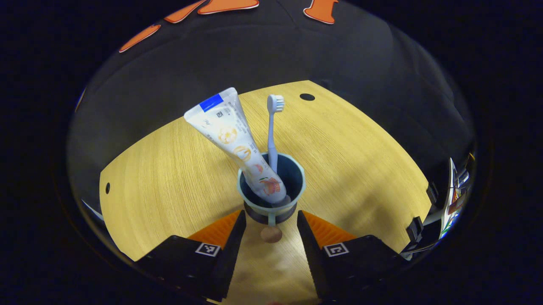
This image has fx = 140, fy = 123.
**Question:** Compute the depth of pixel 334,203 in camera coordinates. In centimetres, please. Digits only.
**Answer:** 20.8

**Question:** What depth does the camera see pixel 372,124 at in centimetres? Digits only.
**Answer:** 34.4

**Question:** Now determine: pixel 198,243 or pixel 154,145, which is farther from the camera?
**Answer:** pixel 154,145

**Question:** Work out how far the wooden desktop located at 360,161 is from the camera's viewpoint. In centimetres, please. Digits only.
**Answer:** 26.0

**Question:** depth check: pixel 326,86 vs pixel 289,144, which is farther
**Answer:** pixel 326,86

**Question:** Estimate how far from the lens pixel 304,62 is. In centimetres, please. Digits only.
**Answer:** 41.9

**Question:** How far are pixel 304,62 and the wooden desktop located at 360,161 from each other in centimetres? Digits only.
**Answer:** 47.5

